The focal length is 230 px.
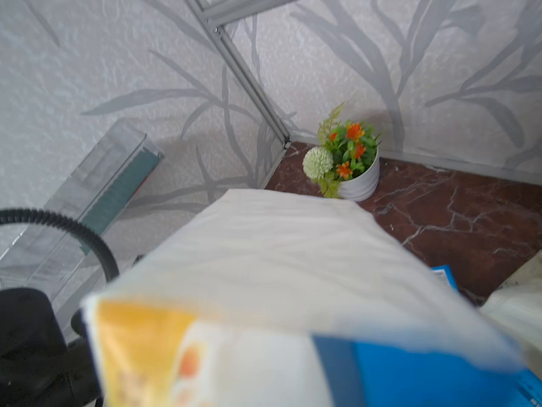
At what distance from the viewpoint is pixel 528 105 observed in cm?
33.8

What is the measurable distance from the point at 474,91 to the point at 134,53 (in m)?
0.643

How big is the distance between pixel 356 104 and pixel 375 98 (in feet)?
0.170

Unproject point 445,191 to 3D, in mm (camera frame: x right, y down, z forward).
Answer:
(360, -23, 462)

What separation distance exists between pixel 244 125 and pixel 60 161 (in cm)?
44.7

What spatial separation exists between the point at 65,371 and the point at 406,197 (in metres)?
0.579

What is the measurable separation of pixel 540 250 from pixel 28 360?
629mm

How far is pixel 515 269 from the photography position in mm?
359

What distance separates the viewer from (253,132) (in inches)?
29.55

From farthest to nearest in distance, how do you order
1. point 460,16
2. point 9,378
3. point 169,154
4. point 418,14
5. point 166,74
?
point 169,154 > point 166,74 > point 418,14 > point 460,16 > point 9,378

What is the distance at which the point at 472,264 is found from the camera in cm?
39.0

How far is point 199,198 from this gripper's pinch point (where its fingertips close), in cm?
63.7

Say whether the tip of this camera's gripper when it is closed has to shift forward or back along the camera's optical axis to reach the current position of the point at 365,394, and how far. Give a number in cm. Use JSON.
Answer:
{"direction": "back", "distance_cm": 3.3}

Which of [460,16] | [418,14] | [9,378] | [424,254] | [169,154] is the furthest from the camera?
[169,154]

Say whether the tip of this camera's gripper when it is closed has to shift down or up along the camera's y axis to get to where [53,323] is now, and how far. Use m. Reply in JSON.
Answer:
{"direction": "down", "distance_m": 0.037}

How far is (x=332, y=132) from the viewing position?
449 millimetres

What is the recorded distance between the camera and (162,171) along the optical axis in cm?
59.7

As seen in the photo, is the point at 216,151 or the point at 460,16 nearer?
the point at 460,16

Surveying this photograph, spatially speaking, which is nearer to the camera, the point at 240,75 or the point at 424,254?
the point at 424,254

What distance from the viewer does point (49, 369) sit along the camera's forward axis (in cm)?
18.1

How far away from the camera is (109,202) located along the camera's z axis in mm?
456

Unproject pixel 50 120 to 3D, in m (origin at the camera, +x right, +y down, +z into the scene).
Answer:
(-0.412, -0.144, 0.438)

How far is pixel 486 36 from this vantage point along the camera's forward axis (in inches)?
11.88

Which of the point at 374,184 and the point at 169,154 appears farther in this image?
the point at 169,154

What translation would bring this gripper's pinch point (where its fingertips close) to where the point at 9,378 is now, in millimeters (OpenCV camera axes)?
(-183, 61, 66)

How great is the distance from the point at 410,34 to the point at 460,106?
0.503 ft

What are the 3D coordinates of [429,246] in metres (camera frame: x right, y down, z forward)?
(0.308, 0.078, 0.436)
